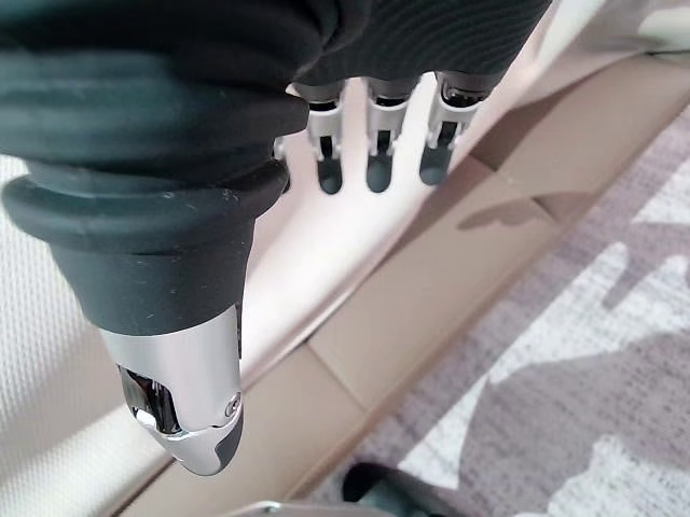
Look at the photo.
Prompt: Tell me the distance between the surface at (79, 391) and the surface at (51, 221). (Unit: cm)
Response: around 18.8 centimetres

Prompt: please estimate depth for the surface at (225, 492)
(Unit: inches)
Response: around 9.3 inches

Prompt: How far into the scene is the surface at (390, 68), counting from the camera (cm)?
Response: around 9.4 centimetres

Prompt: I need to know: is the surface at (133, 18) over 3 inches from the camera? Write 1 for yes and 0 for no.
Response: 0

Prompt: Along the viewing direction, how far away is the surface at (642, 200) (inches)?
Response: around 18.6 inches

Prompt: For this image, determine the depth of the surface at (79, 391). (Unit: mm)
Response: around 185 millimetres

